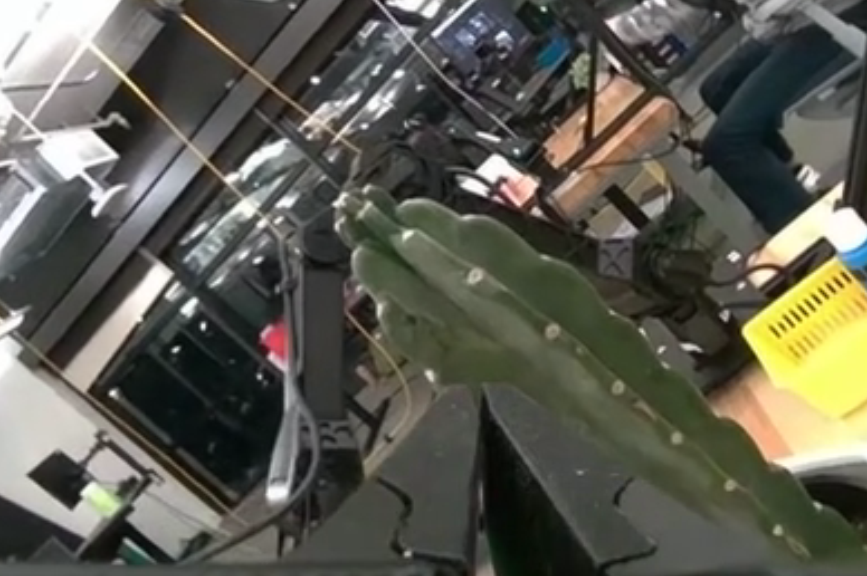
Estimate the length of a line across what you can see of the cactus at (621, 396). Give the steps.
Actual span ≈ 24.6 cm
Edges: (338, 224), (862, 542)
Apparent span = √((862 - 338)² + (542 - 224)²) = 613 px
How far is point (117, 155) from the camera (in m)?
4.589
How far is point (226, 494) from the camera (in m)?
4.858
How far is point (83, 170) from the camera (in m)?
4.421
